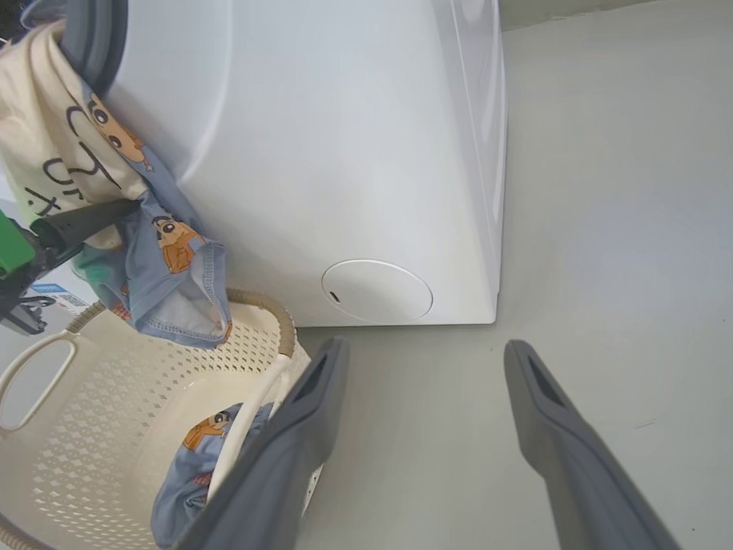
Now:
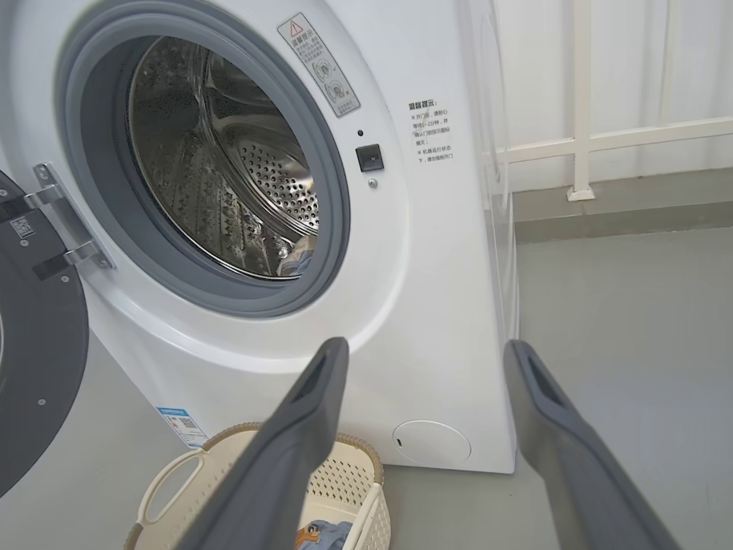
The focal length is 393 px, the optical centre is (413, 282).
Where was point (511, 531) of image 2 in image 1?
[492, 397]
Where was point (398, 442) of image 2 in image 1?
[333, 295]
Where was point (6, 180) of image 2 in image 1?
out of view
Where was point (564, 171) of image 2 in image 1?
out of view
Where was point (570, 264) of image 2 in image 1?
[577, 49]
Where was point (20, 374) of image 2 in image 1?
out of view
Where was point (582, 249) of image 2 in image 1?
[594, 28]
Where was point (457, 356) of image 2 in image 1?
[380, 139]
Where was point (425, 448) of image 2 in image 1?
[371, 301]
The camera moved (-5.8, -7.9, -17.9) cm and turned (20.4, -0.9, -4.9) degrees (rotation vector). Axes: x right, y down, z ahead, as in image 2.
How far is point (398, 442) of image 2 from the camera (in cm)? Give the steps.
In image 1: (333, 295)
Lens distortion: small
Without the rotation = (333, 295) rotated by (-20.4, 0.9, 4.9) degrees = (326, 435)
Shift in x = 326 - 398 = -72 px
Pixels from centre = 326 - 413 = -87 px
Depth = (focal length * move right - pixels from centre * move ahead) / shift = (393 * (-5.8) - (-87) * (-17.9)) / (-72) = (-2279.4 - 1557.3) / (-72) = -3836.7 / (-72) = 53.3 cm
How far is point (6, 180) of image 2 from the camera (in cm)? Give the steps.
In image 1: out of view, so can't triangulate
Depth by eye: about 39.9 cm
